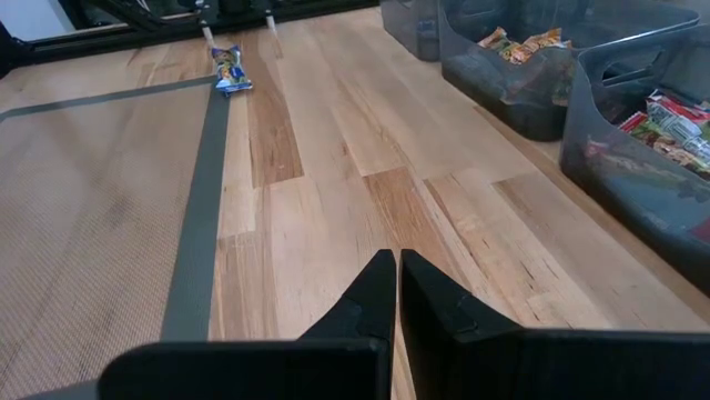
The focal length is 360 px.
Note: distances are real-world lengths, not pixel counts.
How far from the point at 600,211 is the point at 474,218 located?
86 mm

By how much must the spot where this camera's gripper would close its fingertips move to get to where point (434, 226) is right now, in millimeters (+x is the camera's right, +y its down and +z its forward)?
(40, -1, 140)

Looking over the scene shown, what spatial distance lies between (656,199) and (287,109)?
329mm

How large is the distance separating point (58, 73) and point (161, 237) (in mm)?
473

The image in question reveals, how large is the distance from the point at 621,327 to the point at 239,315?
209 mm

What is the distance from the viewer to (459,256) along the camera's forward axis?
0.747ft

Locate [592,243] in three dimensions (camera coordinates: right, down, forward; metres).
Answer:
(0.147, 0.027, 0.226)

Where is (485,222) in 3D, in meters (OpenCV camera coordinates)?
(0.085, 0.015, 0.247)

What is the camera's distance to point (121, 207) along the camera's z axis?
29.3 cm

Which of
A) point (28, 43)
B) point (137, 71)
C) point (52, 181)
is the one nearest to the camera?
point (52, 181)

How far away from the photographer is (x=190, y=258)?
245mm

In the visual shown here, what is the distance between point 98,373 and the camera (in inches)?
7.48

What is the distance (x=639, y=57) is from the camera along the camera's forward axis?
0.282 meters

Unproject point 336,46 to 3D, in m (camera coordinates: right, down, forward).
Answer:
(-0.036, -0.229, 0.530)

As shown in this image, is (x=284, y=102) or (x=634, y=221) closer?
(x=634, y=221)

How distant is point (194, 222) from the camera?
27.1 cm

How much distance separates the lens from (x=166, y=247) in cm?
25.5

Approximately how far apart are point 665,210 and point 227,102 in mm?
411

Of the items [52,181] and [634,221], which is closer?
[634,221]

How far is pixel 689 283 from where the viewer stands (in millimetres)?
200

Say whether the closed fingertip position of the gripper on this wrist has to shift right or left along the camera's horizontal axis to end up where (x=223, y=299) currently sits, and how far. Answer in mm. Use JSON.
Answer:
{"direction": "left", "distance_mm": 94}

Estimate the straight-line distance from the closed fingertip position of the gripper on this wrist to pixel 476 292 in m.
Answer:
0.119

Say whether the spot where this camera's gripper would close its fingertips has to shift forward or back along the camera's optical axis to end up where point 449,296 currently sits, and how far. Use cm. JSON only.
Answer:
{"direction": "back", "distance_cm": 3.7}

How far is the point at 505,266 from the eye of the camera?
219 mm

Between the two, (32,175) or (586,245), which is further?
(32,175)

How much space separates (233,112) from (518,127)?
0.970ft

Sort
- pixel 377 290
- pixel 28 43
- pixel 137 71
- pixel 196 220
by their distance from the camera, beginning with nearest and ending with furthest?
pixel 377 290
pixel 196 220
pixel 137 71
pixel 28 43
